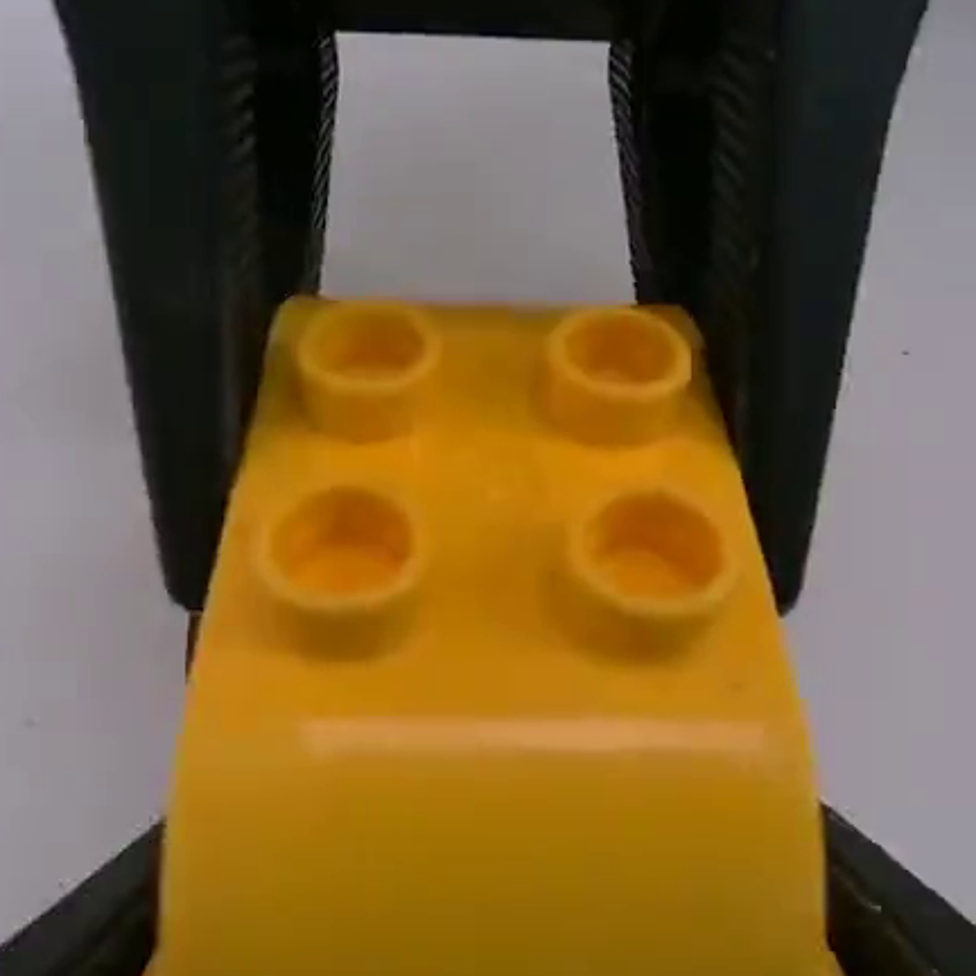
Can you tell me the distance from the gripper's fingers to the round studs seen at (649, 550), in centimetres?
5.0 centimetres, roughly.
